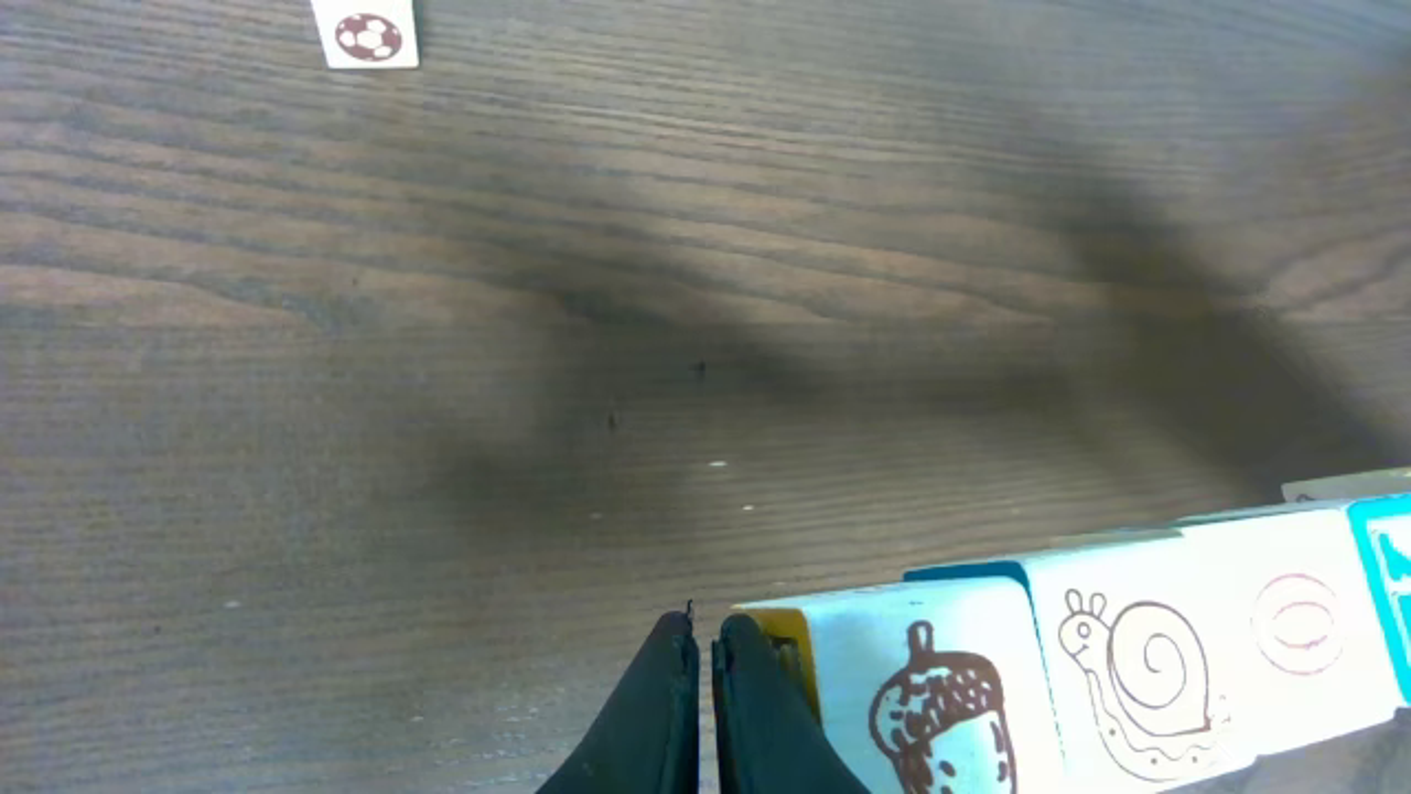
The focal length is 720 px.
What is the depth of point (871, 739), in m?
0.08
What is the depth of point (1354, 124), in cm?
43.3
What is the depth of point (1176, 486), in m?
0.30
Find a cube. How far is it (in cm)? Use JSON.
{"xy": [369, 34], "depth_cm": 24.8}
